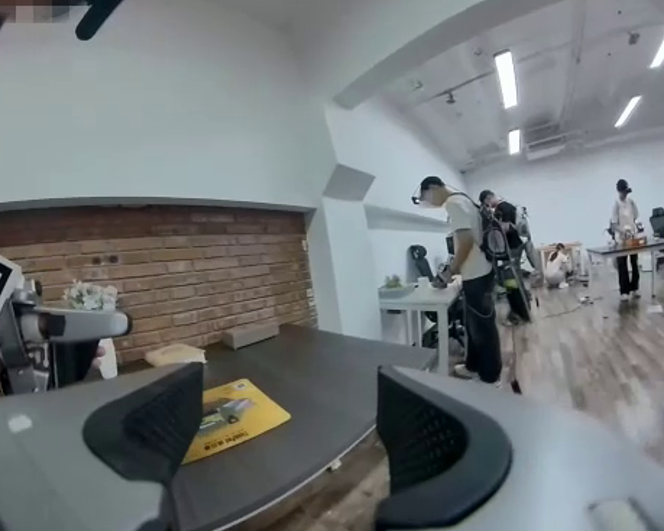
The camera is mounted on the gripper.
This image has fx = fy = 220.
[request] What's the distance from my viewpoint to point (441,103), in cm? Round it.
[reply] ~257 centimetres
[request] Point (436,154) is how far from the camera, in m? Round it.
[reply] ~3.63 metres
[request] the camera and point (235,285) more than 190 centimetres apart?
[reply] no
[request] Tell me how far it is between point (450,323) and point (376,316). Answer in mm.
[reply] ~1466 millimetres
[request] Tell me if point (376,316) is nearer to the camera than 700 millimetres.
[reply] no
